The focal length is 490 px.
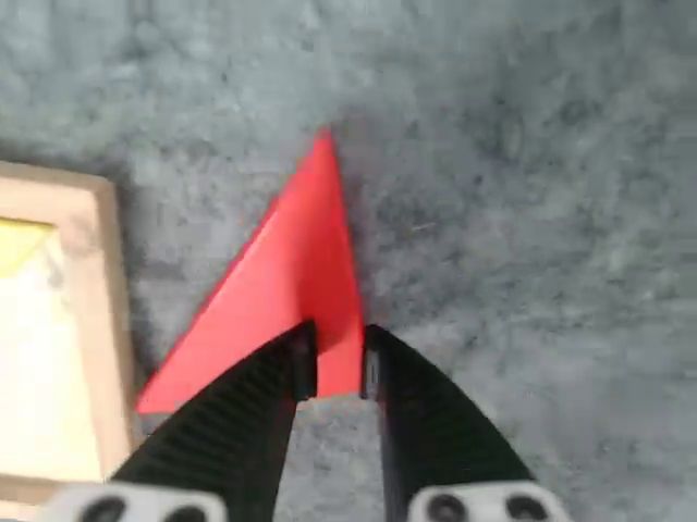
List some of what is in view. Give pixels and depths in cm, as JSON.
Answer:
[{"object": "red triangle", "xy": [290, 294], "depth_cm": 11.6}]

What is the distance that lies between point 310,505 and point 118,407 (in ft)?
0.229

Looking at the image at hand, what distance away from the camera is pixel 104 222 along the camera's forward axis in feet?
0.343

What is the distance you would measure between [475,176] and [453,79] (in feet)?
0.065

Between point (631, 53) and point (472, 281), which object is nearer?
point (631, 53)

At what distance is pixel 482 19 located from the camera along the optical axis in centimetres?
8.6

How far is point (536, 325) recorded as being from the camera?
119 millimetres

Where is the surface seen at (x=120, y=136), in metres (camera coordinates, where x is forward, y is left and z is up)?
(0.100, 0.049, 0.025)

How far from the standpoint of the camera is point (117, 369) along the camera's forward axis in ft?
0.406

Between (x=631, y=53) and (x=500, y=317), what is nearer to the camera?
(x=631, y=53)

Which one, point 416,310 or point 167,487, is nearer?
point 167,487

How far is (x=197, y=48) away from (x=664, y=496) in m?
0.175

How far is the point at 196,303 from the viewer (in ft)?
0.400

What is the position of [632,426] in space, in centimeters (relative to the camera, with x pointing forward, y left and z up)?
(13.5, -7.5, -4.5)

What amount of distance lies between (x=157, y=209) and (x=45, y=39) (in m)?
0.037

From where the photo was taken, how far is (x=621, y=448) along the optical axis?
14.0 cm

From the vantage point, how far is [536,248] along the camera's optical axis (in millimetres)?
109

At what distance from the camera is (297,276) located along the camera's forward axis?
0.373ft
